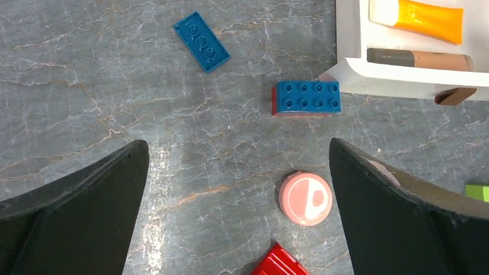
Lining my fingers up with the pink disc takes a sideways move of 6.7 cm to the right.
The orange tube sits 31.6 cm from the gripper's fingertips.
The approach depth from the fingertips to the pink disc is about 5.3 cm.
